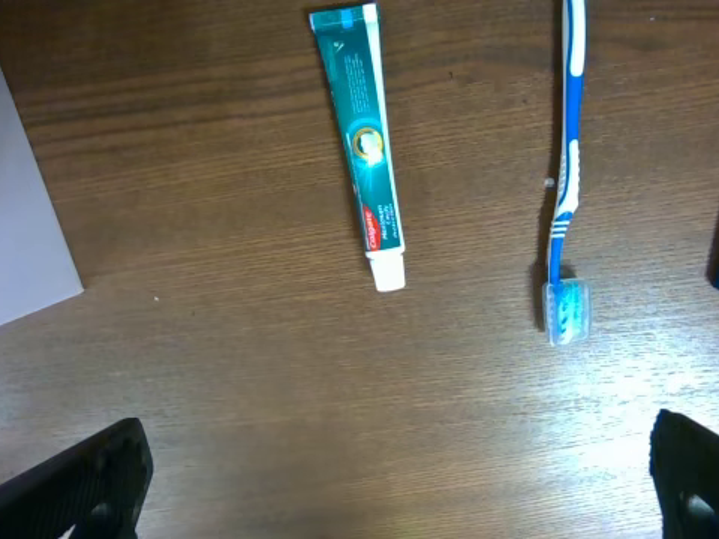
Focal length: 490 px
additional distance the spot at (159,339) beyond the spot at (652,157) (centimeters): 4.8
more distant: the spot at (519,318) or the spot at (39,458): spot at (39,458)
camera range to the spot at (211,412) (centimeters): 30.9
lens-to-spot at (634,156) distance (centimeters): 25.3
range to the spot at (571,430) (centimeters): 29.0
